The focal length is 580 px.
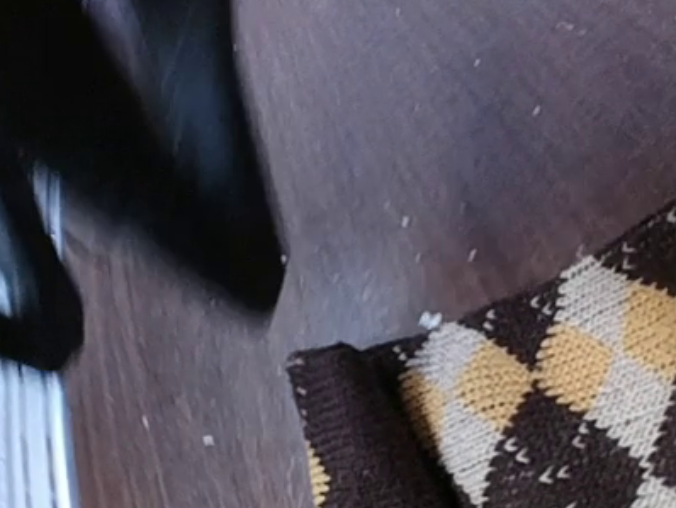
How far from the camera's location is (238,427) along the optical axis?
0.137 metres

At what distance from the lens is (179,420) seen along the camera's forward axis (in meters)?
0.154

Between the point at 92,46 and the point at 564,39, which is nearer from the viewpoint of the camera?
the point at 92,46

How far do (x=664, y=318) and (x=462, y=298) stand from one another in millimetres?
41

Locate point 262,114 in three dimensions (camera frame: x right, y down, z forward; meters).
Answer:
(-0.024, -0.043, 0.174)

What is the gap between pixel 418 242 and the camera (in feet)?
0.389

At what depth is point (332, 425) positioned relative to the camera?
0.092m

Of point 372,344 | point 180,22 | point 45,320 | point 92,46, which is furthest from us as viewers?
point 372,344

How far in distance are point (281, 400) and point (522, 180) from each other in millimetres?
73

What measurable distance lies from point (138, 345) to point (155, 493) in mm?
50

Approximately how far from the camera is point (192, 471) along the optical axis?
0.144 m

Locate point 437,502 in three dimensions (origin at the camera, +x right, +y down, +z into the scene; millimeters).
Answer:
(16, 39, 85)

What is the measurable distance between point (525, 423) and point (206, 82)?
68mm

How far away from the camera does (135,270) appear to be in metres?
0.198

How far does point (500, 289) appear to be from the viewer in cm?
10.3

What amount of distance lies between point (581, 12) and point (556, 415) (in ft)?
0.276

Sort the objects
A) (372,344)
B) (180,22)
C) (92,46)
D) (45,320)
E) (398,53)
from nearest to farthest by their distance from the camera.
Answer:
(92,46) < (180,22) < (45,320) < (372,344) < (398,53)

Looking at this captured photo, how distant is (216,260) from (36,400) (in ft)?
0.691

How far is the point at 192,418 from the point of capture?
150mm

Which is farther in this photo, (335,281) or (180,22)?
(335,281)

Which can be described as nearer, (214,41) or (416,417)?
(214,41)

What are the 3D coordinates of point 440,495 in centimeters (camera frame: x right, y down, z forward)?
(1.6, 3.9, 8.6)

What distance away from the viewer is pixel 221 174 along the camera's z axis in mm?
75
